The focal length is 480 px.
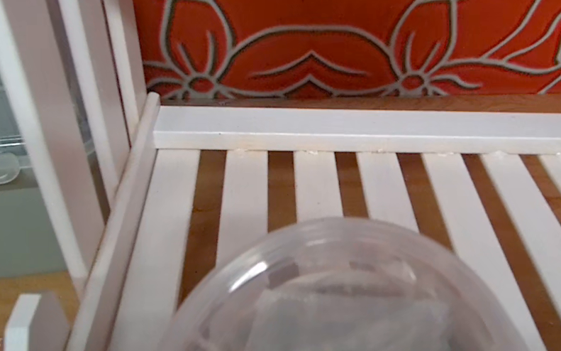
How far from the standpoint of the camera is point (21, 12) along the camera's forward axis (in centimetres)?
10.7

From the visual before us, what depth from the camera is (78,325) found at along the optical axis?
0.473 ft

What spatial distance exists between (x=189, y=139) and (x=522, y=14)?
1.370 feet

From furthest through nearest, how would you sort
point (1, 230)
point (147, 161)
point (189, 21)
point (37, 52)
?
1. point (189, 21)
2. point (1, 230)
3. point (147, 161)
4. point (37, 52)

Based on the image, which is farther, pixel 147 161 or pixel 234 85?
pixel 234 85

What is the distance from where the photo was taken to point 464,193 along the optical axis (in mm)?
210

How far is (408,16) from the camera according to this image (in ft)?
1.556

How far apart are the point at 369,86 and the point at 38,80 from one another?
1.448 feet

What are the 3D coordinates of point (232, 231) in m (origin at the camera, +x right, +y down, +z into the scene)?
(-0.019, 0.020, 0.188)

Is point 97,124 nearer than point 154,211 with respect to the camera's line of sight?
Yes

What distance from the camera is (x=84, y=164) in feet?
0.487

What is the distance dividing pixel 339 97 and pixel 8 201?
35.1 centimetres

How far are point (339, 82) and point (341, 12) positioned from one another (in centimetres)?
7.6

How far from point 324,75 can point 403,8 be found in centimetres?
10.2

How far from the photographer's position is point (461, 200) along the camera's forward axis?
20.7cm

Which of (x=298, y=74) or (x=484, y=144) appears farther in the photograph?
(x=298, y=74)

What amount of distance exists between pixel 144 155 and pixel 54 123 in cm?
7.7

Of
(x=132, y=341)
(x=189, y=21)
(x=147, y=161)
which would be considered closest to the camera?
(x=132, y=341)

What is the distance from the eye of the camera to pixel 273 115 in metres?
0.235

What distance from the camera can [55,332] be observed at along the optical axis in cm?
13.2

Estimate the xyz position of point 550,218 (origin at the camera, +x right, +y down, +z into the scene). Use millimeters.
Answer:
(114, 16, 203)

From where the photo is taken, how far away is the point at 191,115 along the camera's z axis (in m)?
0.231

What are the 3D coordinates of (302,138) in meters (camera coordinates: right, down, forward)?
(0.011, -0.017, 0.227)
